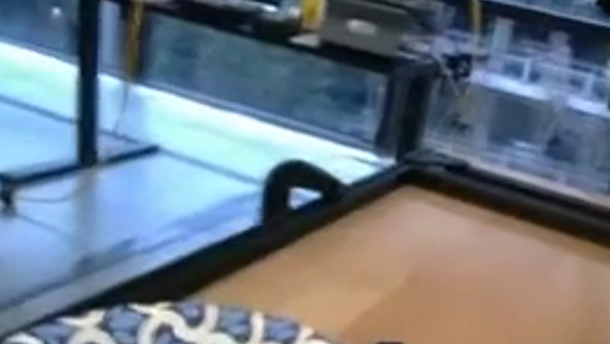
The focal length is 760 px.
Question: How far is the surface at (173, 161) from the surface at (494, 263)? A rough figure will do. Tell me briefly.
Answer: Around 10 ft.

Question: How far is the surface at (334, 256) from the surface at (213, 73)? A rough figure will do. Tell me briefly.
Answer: Around 11 ft.

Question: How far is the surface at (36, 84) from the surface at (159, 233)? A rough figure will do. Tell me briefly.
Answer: Around 6 ft.

